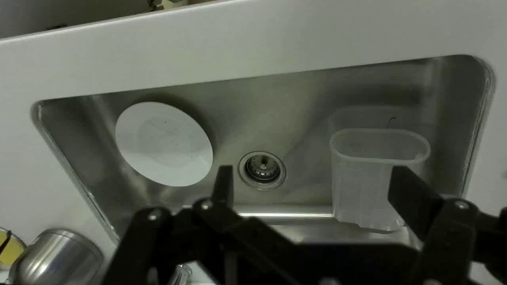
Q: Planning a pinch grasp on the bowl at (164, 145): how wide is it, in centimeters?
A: 23.5 centimeters.
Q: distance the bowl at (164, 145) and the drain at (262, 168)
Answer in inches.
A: 9.3 inches.
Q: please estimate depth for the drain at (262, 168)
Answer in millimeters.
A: 691 millimeters.
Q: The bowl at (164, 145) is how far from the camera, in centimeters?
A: 68.8 centimeters.
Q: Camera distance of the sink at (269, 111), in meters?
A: 0.593 meters.
